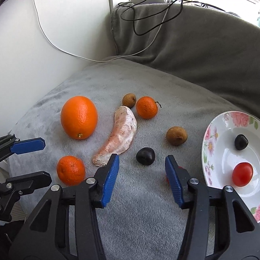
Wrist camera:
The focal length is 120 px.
> Pick the nearer of the surface at [65, 194] and the surface at [165, 211]. Answer in a sentence.
Between the surface at [65, 194] and the surface at [165, 211], the one more in the foreground is the surface at [65, 194].
> As seen in the photo, which lies farther from the camera: the grey cushion at pixel [140, 200] or the dark cherry at pixel [145, 156]? Answer in a sentence.
Between the grey cushion at pixel [140, 200] and the dark cherry at pixel [145, 156], the object deeper in the scene is the dark cherry.
> How distant is the surface at [239, 124] from the dark cherry at pixel [145, 156] (centimeters)? Answer in a sentence.
Going straight from the dark cherry at pixel [145, 156] to the surface at [239, 124] covers 16.7 cm.
